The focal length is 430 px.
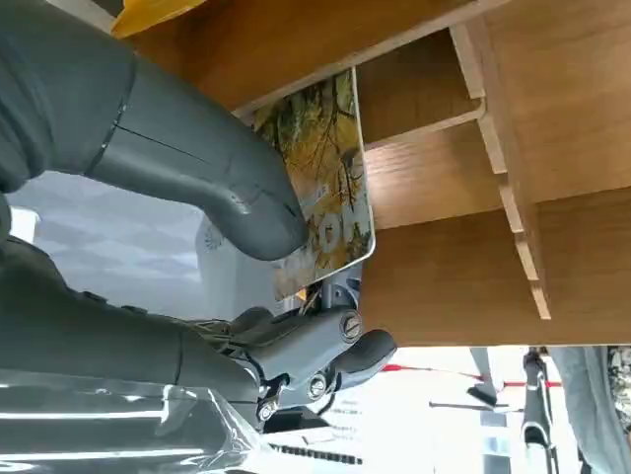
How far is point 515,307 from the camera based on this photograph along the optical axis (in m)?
0.19

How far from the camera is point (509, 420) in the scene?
5178mm

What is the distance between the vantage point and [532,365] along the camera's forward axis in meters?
1.80

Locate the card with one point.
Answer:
(322, 179)

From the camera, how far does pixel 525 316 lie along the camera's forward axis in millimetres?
186

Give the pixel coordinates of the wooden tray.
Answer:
(579, 148)

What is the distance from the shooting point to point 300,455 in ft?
16.51

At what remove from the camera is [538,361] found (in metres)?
1.81

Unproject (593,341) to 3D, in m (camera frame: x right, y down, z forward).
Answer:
(0.108, 0.041, 0.167)

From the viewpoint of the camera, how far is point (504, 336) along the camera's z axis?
0.19 meters

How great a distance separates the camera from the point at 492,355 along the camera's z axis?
327.9 centimetres
